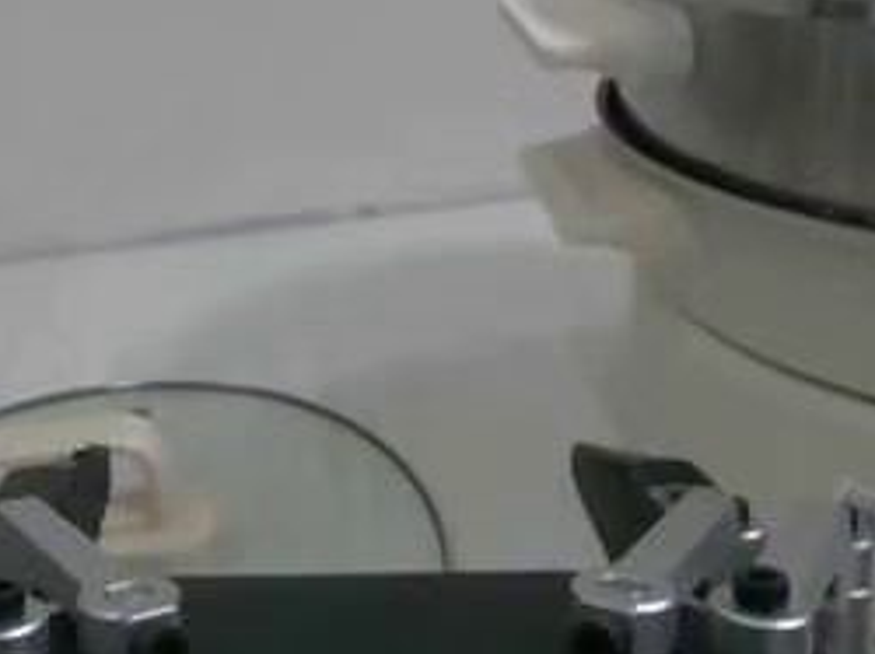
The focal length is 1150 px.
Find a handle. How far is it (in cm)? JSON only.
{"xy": [596, 26], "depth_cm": 35.1}
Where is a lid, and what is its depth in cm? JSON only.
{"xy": [260, 487], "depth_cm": 48.0}
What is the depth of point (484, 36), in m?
0.708
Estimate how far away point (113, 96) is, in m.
0.711
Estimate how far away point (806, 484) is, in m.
0.350
